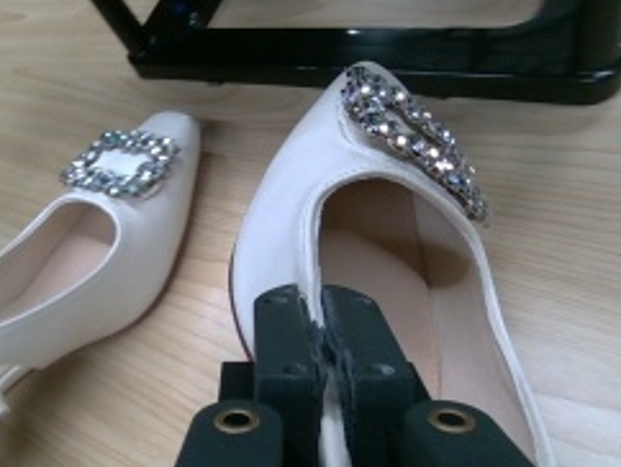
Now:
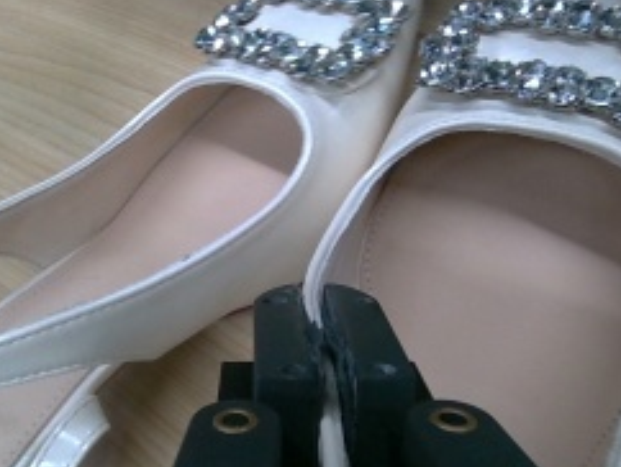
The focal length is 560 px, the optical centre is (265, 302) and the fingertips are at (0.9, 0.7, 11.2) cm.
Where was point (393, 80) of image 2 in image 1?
[182, 189]
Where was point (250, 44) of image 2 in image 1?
[90, 177]
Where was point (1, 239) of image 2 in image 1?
out of view
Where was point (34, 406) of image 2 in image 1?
out of view
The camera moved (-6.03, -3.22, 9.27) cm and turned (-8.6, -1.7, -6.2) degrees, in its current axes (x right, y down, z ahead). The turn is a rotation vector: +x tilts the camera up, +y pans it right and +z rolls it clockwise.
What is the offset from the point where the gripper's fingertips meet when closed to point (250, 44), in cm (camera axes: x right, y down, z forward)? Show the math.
Same point in image 1: (90, 177)
Lens distortion: small
Without the rotation = (90, 177) rotated by (8.6, 1.7, 6.2) degrees = (120, 68)
Shift in x = 120 - 250 = -130 px
Pixels from centre = 120 - 265 = -145 px
Depth = (focal length × move right - pixels from centre × move ahead) / shift = (560 × (-6.03) - (-145) × 9.27) / (-130) = (-3376.8 - (-1344.15)) / (-130) = -2032.65 / (-130) = 15.6 cm
Right of the camera = (x - centre x) × depth / focal length = (250 - 265) × 15.6 / 560 = -0.4 cm
Down from the camera = (y - centre y) × depth / focal length = (44 - 302) × 15.6 / 560 = -7.2 cm
Offset = (right, down, depth) - fingertips = (-0.4, -7.2, 15.6) - (0.9, 0.7, 11.2) = (-1.3, -7.9, 4.4) cm
Between the fingers? no
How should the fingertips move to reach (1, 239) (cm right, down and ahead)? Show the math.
Same point in image 1: out of view, so can't triangulate
Estimated depth ≈ 15.3 cm
Right of the camera = (x - centre x) × depth / focal length = (1 - 265) × 15.3 / 560 = -7.2 cm
Down from the camera = (y - centre y) × depth / focal length = (239 - 302) × 15.3 / 560 = -1.7 cm
Offset = (right, down, depth) - fingertips = (-7.2, -1.7, 15.3) - (0.9, 0.7, 11.2) = (-8.1, -2.4, 4.1) cm
Between the fingers? no
